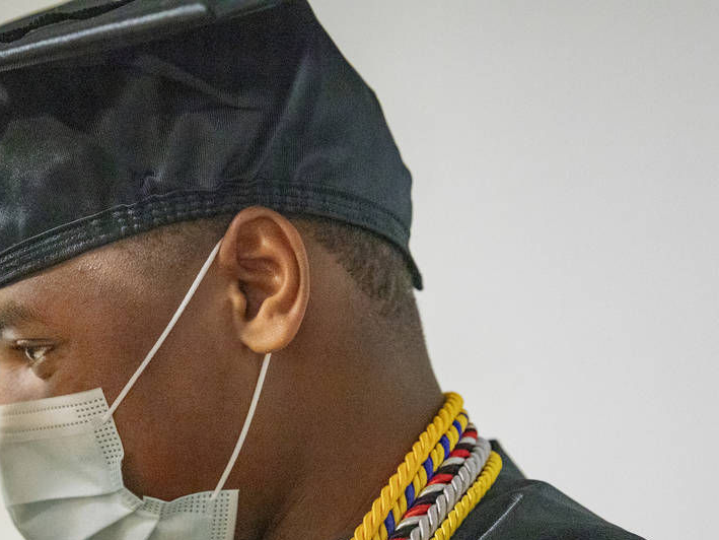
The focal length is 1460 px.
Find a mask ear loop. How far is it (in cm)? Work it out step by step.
Location: (165, 330)
Edge pixels: (108, 417), (222, 238)
Size in the image = √((222 - 108)² + (417 - 238)²) = 212 px
True size ≈ 9.2 cm
Distance = focal length · true size / size in the image = 1460 · 9.2 / 212 = 63.4 cm
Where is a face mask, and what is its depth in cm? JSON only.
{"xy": [100, 504], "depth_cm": 64.5}
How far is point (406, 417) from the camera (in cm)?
66.3
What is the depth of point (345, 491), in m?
0.652
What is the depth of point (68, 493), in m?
0.647
